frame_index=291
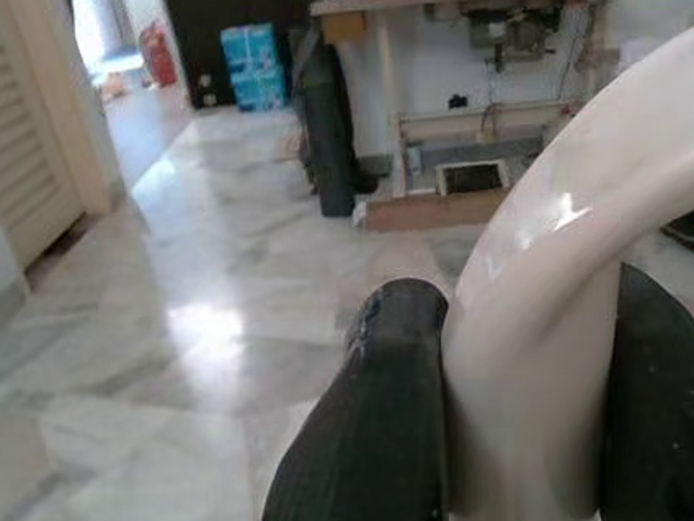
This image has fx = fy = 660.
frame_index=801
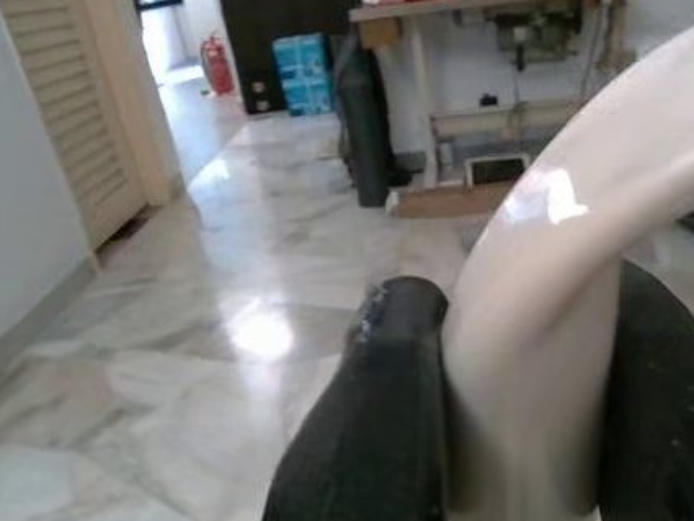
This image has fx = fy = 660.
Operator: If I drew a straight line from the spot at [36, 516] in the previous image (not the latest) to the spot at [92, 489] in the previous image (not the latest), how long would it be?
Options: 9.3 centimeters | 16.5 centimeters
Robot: 9.3 centimeters
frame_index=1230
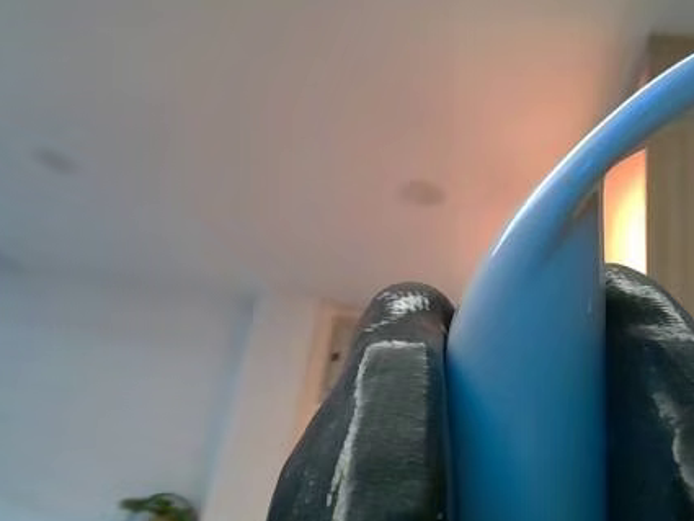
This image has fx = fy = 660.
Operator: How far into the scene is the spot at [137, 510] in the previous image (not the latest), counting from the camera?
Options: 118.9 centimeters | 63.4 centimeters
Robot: 118.9 centimeters
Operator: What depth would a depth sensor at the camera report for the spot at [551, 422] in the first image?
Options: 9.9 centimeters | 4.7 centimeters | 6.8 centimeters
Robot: 6.8 centimeters
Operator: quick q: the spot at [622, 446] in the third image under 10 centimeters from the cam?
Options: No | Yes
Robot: Yes
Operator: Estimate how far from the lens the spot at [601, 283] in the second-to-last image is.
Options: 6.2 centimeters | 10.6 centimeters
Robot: 6.2 centimeters
